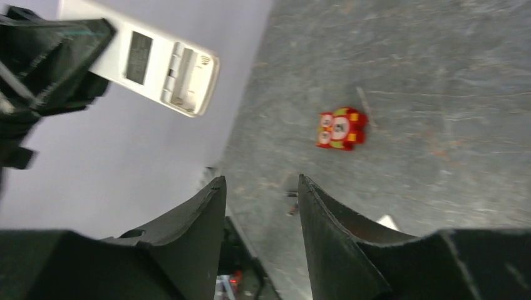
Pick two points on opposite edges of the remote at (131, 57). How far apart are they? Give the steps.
Real size ≈ 5.2 cm
Edges: (119, 84), (146, 25)
Size in the image = √((146 - 119)² + (84 - 25)²) = 65 px
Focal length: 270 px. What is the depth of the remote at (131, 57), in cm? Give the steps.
Depth = focal length · real size / size in the image = 270 · 5.2 / 65 = 21.6 cm
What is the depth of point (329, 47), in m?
0.417
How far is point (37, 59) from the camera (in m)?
0.208
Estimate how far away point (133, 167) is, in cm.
70.6
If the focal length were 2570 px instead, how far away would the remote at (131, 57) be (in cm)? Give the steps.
Depth = focal length · real size / size in the image = 2570 · 5.2 / 65 = 205.6 cm
